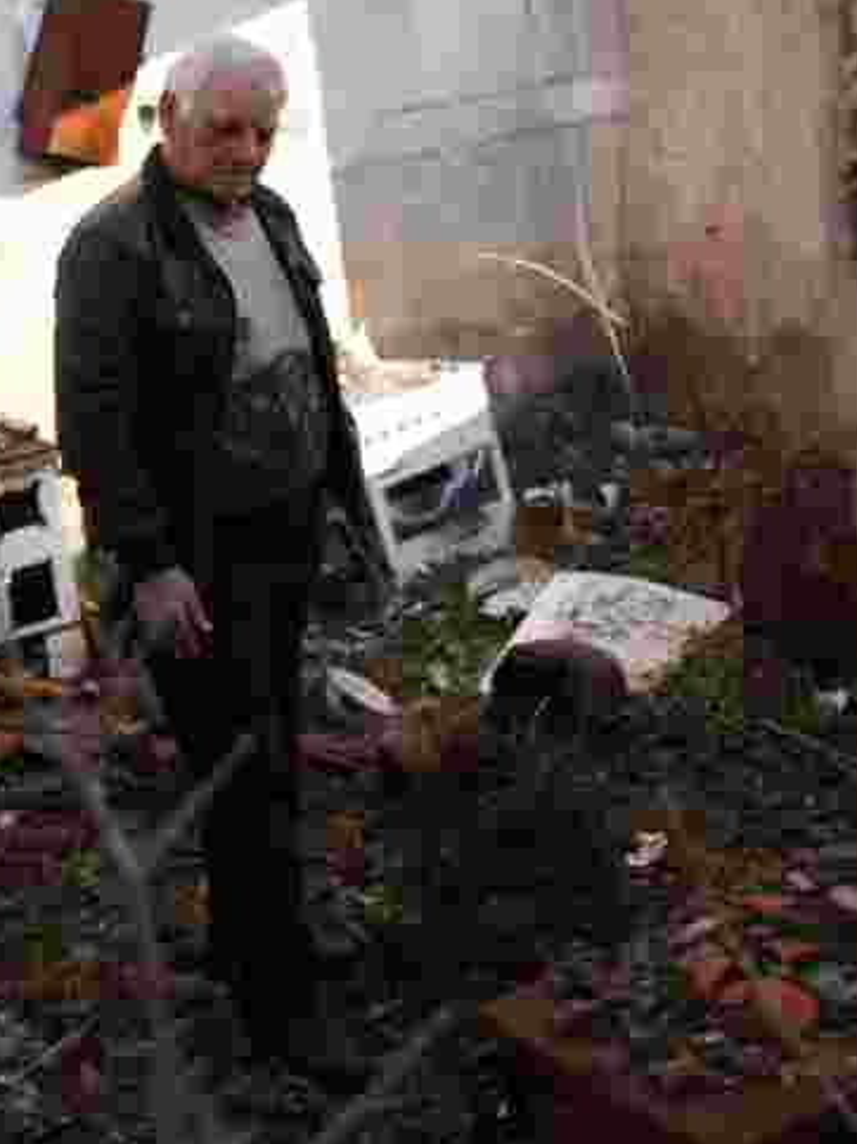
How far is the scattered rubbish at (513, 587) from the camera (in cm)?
632.4
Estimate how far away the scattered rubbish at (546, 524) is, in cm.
675.8
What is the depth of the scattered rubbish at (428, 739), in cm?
472.3
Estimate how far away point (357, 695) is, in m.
5.457
